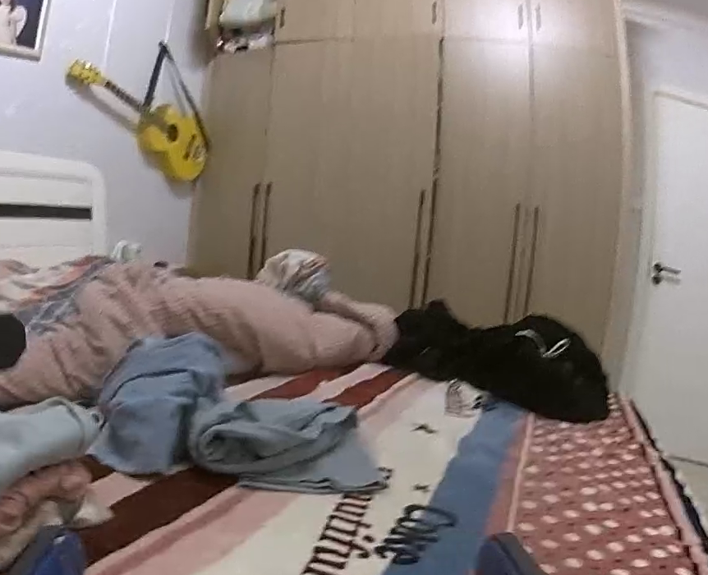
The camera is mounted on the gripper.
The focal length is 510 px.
**Question:** So how far away from us is point (535,168) in this picture?
Options: 4.9 m | 2.1 m | 3.2 m | 7.6 m
**Answer:** 2.1 m

**Question:** Depth of point (647,382) from the viewer?
Options: 8.4 m | 2.4 m | 4.5 m | 15.8 m
**Answer:** 2.4 m

**Question:** i need the depth for point (146,392)
Options: 0.2 m | 0.6 m | 0.3 m | 0.1 m
**Answer:** 0.6 m

**Question:** What's the range from the camera to point (69,139)?
Options: 1.1 m | 2.9 m | 1.8 m
**Answer:** 1.8 m

**Question:** Find the depth of point (580,16).
Options: 1.3 m | 1.9 m
**Answer:** 1.9 m

